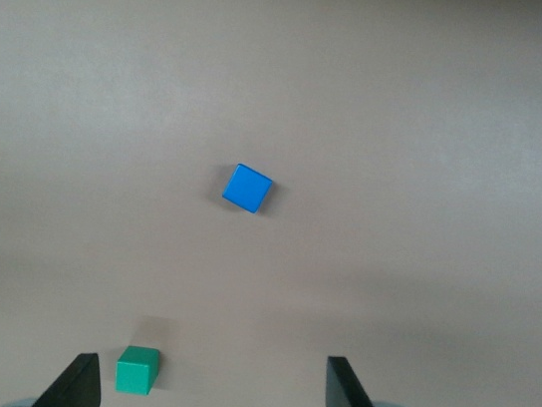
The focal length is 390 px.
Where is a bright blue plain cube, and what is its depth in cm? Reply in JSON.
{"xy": [247, 188], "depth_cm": 50.6}
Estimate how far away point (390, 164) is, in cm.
53.8
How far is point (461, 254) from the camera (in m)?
0.55
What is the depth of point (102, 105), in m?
0.54
